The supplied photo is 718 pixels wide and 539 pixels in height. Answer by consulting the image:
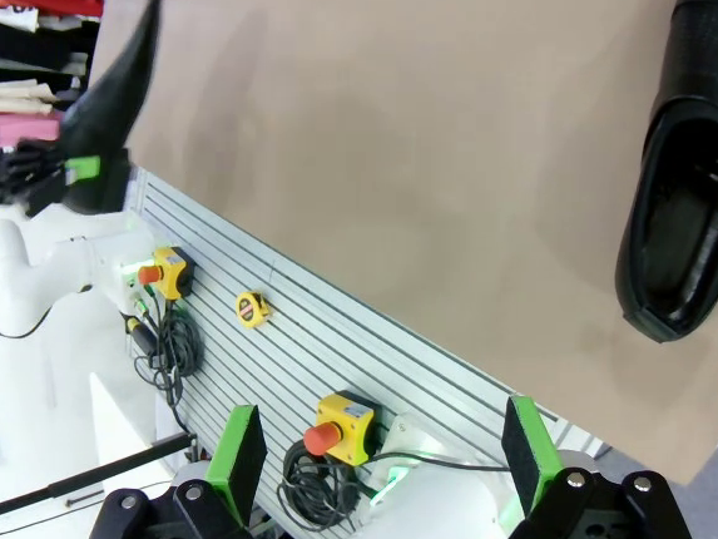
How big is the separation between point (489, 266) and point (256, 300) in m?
0.466

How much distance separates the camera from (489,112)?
333mm

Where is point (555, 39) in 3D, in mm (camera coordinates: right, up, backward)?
(146, 174, -289)

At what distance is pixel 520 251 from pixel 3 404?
2.114m

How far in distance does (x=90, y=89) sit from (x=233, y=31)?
19.7 centimetres

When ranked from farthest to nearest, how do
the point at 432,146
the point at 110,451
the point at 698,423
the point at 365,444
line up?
the point at 110,451
the point at 365,444
the point at 432,146
the point at 698,423

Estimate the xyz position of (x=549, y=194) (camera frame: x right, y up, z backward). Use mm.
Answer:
(140, 56, -313)

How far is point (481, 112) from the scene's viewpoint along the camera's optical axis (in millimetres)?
337

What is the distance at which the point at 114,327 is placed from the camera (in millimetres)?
1938

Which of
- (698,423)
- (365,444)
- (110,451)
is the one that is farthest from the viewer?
(110,451)

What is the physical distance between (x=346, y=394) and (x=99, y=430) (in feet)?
3.241

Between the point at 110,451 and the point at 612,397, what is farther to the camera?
the point at 110,451

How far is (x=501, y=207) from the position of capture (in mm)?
338

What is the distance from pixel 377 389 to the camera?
0.612 m

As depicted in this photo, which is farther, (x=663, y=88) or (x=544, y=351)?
(x=544, y=351)

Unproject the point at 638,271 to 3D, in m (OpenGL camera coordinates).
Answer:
(0.145, 0.000, -0.206)

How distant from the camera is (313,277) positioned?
2.183 feet

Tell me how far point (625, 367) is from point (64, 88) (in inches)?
77.83

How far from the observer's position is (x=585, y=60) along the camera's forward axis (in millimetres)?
278

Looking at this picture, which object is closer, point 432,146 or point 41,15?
point 432,146

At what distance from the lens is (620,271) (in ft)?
0.736

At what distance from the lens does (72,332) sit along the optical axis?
1.753 metres

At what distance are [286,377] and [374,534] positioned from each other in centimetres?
35.3
